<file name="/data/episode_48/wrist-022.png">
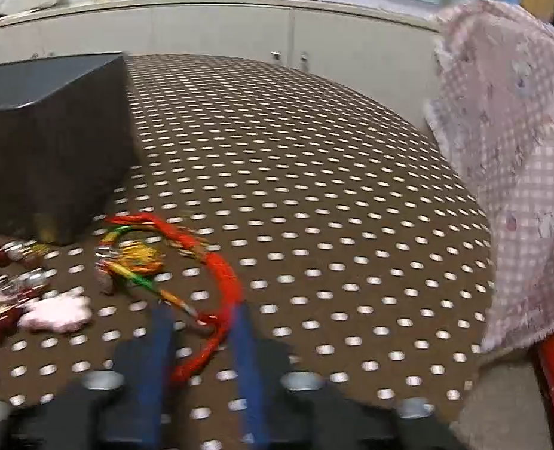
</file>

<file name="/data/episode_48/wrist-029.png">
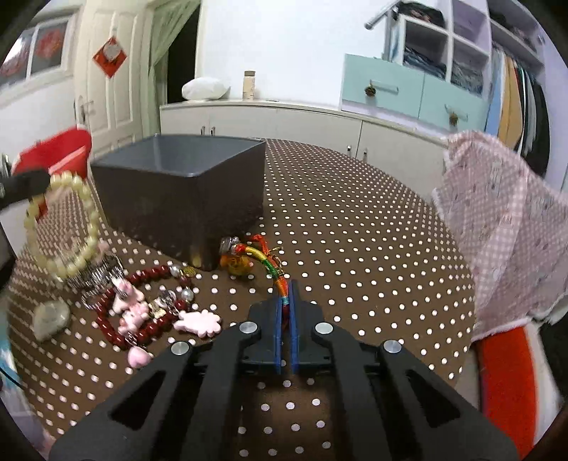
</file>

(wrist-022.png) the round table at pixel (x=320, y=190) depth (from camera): 8in
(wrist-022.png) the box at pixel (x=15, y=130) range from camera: 5in
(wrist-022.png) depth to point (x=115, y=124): 7in
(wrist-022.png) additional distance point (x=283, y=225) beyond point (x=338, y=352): 2in
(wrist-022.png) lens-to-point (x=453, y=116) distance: 35in
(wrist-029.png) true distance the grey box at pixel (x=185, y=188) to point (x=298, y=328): 4in
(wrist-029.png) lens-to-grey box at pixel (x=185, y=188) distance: 4in
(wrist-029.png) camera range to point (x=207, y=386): 2in
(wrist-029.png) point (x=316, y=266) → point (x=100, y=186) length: 8in
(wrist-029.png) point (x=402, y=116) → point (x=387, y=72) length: 8in
